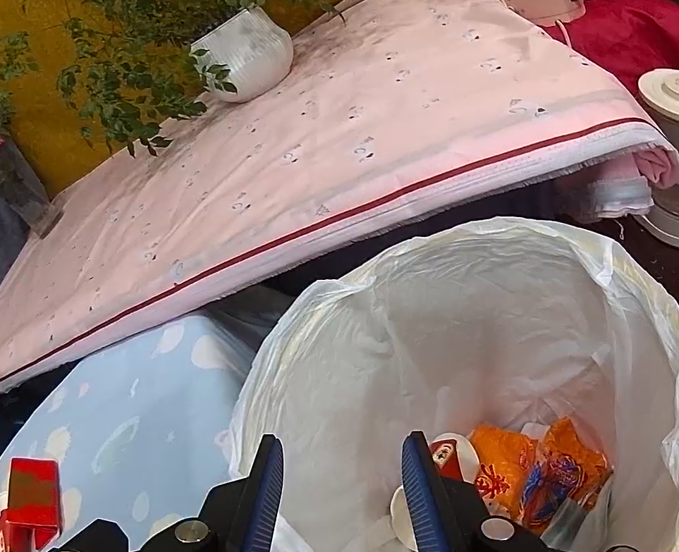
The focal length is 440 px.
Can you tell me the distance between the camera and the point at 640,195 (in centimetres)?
27.4

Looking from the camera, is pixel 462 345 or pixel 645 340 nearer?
pixel 645 340

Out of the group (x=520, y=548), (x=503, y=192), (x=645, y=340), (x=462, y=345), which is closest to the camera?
(x=520, y=548)

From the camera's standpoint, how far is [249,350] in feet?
1.267

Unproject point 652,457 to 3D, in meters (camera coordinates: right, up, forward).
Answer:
(0.164, -0.087, 0.170)

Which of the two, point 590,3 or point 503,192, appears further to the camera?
point 590,3

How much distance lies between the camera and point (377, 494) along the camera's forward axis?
30.4cm

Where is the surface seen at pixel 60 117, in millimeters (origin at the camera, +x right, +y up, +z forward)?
(-718, 444, 921)

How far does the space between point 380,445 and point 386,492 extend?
38 mm

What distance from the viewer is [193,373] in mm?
330

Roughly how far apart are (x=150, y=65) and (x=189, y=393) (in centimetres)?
53.8

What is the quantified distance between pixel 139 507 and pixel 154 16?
0.690 metres

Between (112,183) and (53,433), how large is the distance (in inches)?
23.40

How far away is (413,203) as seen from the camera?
0.995ft

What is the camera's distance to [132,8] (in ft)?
1.603

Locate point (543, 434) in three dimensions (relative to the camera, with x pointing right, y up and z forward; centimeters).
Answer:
(18.6, -13.8, 34.7)

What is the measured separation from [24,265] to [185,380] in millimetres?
907

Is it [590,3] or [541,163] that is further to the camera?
[590,3]

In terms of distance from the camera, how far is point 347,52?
594mm

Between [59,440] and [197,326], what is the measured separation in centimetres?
21.3

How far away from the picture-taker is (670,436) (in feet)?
0.450

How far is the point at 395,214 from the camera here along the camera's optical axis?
31.0cm

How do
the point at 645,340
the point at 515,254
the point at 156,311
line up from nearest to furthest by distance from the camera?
the point at 645,340 < the point at 515,254 < the point at 156,311
